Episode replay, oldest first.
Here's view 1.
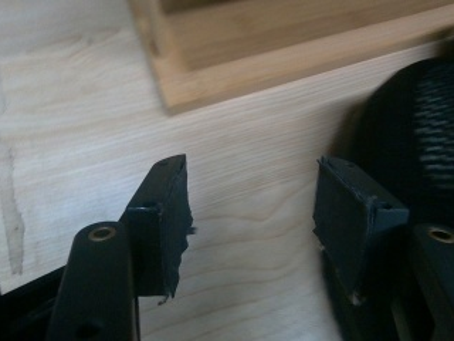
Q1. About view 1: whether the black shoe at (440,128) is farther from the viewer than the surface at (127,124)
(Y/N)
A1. N

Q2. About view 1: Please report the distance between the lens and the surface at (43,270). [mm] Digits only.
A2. 144

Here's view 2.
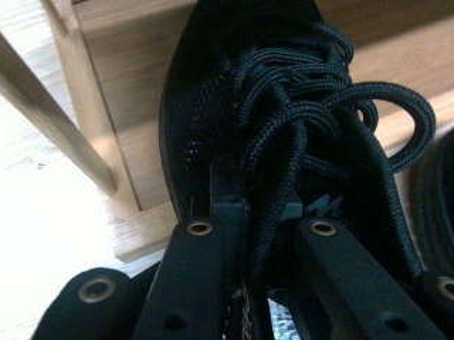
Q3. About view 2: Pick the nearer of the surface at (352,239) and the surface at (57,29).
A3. surface at (352,239)

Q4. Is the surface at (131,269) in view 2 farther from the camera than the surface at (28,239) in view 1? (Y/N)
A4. Y

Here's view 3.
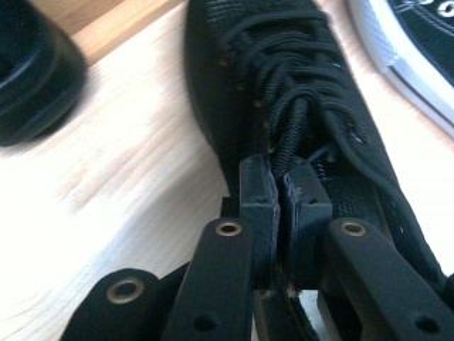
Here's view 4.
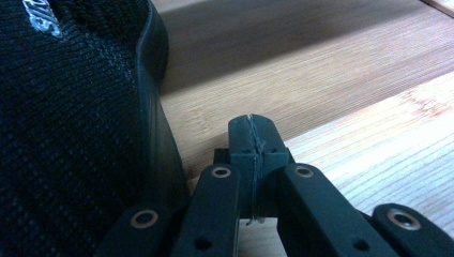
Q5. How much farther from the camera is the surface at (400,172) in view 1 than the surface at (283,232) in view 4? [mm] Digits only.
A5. 61

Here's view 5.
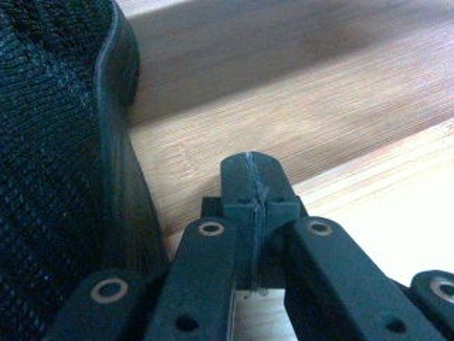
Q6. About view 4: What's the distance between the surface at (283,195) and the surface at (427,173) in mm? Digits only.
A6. 88

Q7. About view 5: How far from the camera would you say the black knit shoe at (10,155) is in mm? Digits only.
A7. 51

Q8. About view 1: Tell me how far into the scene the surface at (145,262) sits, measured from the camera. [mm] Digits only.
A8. 76

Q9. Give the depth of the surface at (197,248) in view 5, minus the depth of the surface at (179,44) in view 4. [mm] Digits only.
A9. -104

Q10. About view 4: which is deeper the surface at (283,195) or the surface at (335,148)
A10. surface at (335,148)

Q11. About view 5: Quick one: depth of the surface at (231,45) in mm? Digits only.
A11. 171

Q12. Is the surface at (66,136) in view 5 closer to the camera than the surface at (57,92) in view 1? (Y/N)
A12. Y

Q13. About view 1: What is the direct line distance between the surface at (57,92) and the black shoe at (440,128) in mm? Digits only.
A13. 210

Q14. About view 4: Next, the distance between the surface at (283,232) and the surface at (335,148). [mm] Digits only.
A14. 61

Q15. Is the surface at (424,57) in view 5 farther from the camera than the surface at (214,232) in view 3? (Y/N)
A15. Y

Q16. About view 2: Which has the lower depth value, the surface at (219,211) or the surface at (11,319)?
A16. surface at (219,211)

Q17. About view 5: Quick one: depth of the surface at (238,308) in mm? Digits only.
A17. 87

